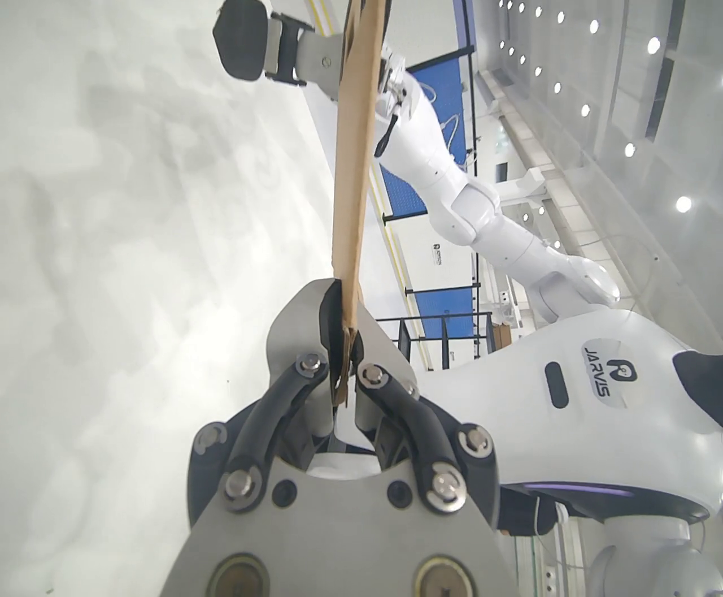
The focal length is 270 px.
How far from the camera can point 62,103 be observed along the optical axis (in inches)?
7.19

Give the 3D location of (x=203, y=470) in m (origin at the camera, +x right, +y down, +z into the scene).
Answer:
(-0.035, 0.041, 0.065)

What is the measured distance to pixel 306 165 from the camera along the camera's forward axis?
570mm

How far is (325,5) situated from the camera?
2116 millimetres

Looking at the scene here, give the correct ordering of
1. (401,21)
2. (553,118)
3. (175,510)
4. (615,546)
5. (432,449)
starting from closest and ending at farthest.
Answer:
(432,449) < (175,510) < (615,546) < (401,21) < (553,118)

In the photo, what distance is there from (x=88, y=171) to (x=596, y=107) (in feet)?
20.126

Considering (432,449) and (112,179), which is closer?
(432,449)

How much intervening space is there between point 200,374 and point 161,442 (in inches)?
2.87

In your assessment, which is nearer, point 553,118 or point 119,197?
point 119,197

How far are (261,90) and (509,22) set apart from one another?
7.428m

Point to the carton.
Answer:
(353, 168)

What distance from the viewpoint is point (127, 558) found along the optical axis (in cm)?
19.6

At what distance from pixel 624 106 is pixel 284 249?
5.501m

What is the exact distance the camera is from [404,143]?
0.342 meters

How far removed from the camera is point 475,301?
12.363 ft

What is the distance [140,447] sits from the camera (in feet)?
0.734

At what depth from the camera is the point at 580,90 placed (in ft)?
13.036

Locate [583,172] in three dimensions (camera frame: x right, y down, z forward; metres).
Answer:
(4.075, -2.230, 4.360)
